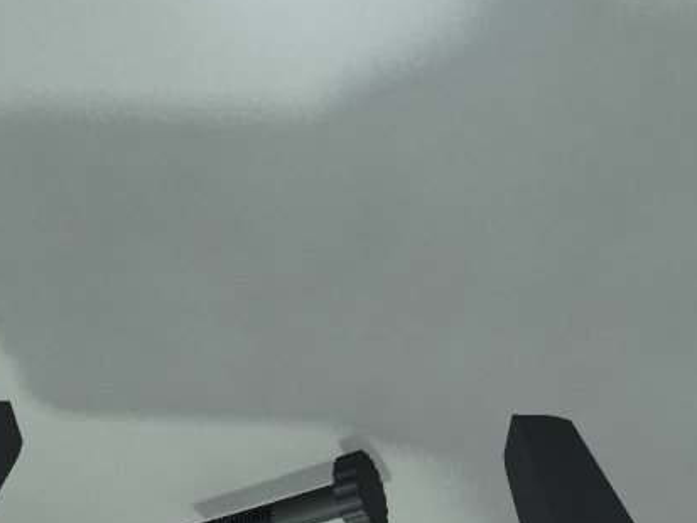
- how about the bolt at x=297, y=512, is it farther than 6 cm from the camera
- yes
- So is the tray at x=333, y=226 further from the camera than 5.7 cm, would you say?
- yes
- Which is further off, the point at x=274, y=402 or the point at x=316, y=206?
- the point at x=274, y=402
